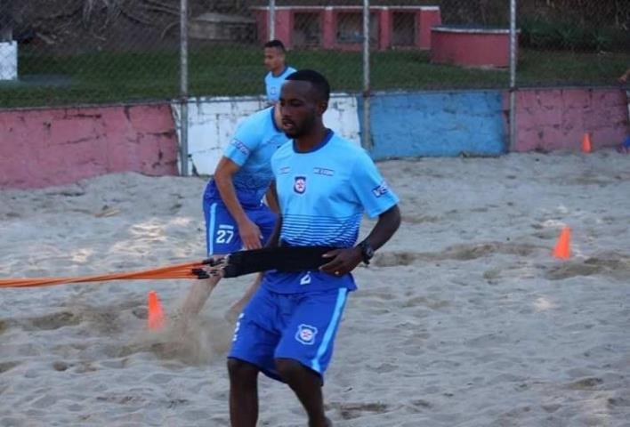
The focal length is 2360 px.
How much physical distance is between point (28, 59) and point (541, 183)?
33.8 feet

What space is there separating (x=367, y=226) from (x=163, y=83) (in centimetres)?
1084

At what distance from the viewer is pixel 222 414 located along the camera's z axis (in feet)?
37.6

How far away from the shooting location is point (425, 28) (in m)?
43.4

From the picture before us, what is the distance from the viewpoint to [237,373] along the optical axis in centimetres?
966

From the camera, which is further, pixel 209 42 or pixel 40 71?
pixel 209 42

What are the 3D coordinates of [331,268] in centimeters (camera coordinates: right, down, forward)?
(7, 23, 983)

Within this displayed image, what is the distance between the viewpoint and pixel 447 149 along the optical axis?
29328 mm

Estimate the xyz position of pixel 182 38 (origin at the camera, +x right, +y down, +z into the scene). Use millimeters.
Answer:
(-1401, -1854, 25031)

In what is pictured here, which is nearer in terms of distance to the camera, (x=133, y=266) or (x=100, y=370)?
(x=100, y=370)

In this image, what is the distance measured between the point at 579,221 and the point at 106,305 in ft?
23.2

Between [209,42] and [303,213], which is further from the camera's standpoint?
[209,42]

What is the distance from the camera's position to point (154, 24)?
1486 inches

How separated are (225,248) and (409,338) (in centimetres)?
124

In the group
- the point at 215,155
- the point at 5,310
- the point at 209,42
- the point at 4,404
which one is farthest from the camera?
the point at 209,42

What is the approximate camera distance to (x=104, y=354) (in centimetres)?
1384

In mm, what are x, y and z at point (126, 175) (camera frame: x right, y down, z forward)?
(-1977, -397, 24797)

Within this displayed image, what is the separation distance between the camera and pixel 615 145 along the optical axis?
31625 millimetres

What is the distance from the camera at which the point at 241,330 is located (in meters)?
9.91

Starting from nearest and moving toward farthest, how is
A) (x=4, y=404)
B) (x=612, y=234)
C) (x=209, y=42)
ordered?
1. (x=4, y=404)
2. (x=612, y=234)
3. (x=209, y=42)

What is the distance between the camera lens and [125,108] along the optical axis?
81.5ft

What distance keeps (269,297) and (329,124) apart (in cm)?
1740

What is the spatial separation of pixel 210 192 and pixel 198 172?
11.6 meters
